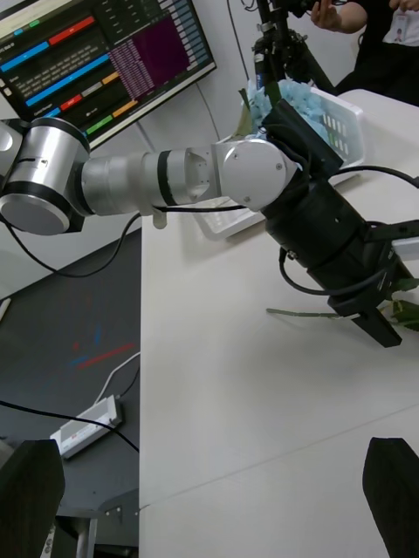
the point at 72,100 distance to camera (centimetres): 170.1
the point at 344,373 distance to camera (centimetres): 41.9
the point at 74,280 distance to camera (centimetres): 262.5
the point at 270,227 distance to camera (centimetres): 38.4
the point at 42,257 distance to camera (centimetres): 275.7
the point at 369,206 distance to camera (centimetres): 60.8
